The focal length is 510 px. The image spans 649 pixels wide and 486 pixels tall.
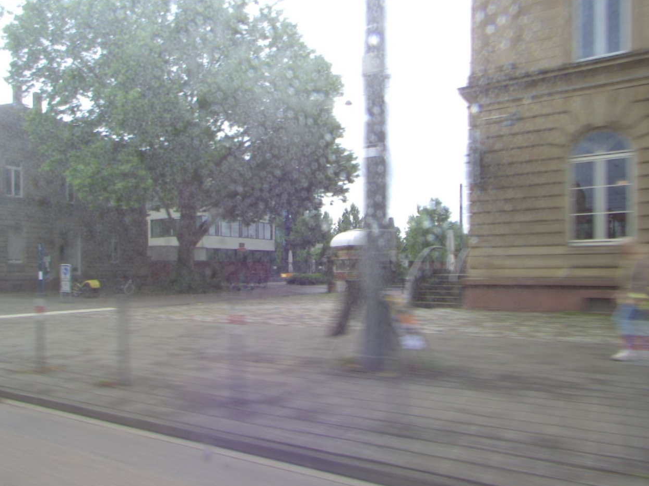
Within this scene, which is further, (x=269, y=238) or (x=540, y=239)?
(x=269, y=238)

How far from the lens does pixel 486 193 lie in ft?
46.8

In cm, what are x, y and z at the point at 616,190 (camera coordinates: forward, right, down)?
(1596, 856, -146)

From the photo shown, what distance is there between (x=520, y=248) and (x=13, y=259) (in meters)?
28.8

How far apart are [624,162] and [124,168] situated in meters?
20.4

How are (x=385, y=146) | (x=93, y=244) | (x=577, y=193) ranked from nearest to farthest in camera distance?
(x=385, y=146), (x=577, y=193), (x=93, y=244)

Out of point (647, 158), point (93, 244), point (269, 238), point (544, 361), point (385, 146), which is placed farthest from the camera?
point (269, 238)

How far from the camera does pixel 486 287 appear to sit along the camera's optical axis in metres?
14.1

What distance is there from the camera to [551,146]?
13589 millimetres

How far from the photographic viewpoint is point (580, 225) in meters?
13.5

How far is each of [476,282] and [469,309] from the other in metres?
0.72

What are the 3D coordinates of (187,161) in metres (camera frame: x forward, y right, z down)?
(26.99, -7.29, -4.14)

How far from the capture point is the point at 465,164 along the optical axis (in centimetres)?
1447

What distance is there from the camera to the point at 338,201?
1290 inches

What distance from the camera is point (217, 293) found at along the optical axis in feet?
104

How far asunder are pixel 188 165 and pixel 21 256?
12.7 metres

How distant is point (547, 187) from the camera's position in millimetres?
13532

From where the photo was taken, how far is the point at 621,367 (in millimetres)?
7103

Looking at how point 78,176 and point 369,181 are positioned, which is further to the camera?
point 78,176

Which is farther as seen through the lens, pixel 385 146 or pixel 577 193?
pixel 577 193

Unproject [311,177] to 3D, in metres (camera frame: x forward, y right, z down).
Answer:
(31.95, -0.83, -3.89)

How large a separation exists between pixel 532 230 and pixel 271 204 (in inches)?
1229

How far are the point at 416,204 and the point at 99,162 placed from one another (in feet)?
110
